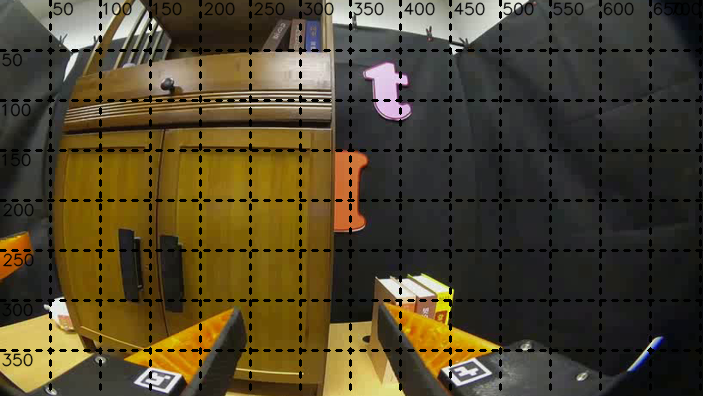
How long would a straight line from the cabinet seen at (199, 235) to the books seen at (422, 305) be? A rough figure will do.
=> 43 cm
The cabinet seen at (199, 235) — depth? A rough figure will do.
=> 40 cm
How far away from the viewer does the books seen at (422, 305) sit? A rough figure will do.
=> 49 cm
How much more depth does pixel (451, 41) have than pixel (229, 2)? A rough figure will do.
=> 56 cm
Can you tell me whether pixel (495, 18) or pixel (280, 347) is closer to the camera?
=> pixel (280, 347)
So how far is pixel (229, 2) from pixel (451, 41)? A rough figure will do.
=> 109 cm
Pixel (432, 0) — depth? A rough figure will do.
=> 139 cm
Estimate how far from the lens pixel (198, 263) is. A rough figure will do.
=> 39 cm
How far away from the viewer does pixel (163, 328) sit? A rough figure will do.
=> 37 cm
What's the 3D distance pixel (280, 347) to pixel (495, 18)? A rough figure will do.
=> 195 cm
